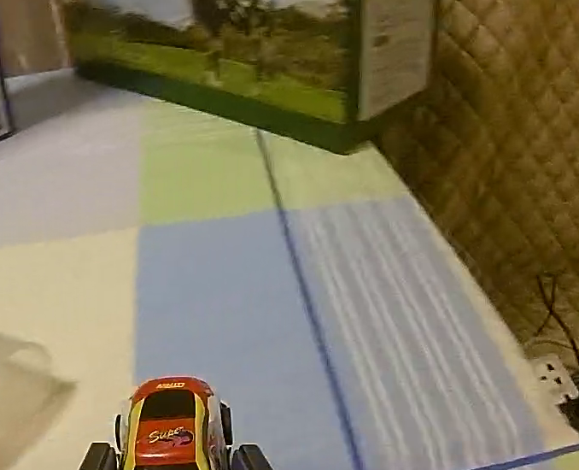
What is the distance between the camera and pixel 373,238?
That's 31.9 centimeters.
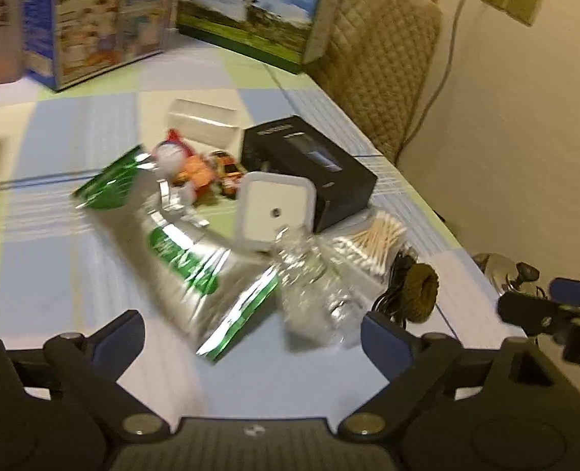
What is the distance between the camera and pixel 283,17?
That's 55.4 centimeters.
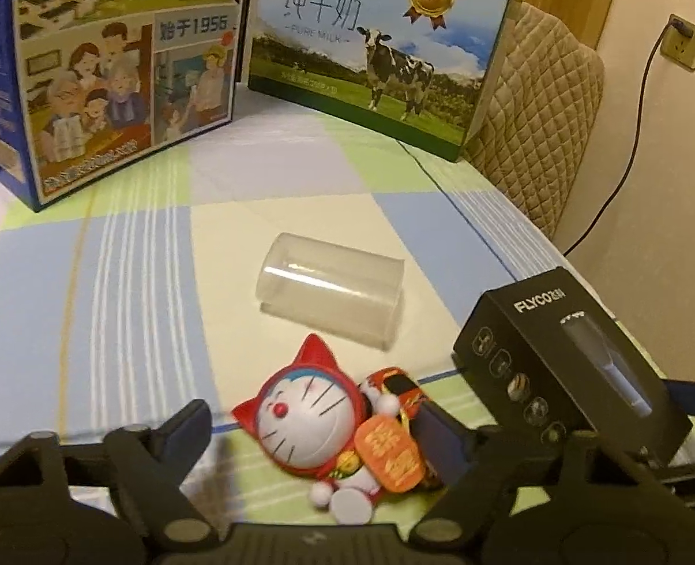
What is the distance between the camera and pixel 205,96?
That's 35.1 centimeters.
